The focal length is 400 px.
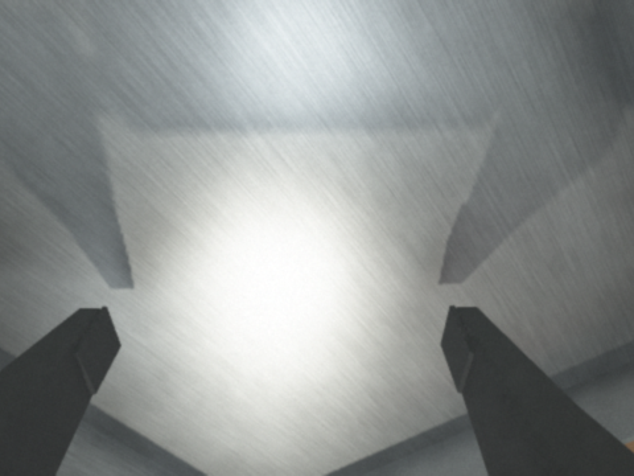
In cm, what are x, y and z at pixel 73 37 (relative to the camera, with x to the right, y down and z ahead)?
(-5.9, -4.8, 9.6)

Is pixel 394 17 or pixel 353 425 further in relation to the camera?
pixel 353 425

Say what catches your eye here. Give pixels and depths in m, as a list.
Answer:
- tray (309, 217): 0.122 m

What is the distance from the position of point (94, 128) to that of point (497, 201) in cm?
11.7

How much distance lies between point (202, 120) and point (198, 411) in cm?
12.2

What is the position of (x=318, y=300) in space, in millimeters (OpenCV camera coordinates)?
(1, 22, 139)

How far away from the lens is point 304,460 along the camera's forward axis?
0.613 ft

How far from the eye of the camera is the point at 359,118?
0.352 feet

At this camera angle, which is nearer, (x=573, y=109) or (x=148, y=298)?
(x=573, y=109)

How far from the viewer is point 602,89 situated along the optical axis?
105mm

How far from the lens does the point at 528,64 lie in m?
0.101

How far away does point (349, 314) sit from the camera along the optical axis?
0.466 feet

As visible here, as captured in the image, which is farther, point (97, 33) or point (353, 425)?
point (353, 425)

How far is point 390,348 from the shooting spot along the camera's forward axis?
0.495ft

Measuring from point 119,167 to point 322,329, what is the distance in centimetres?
8.6

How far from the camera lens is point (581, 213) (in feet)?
0.405

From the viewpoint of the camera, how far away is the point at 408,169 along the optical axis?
0.377 ft

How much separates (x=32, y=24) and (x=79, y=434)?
15.3 cm
